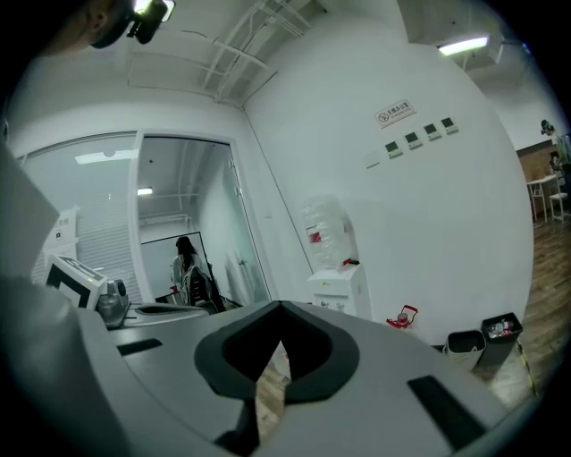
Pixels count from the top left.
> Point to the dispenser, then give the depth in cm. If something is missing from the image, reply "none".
(340, 288), 69.4 centimetres
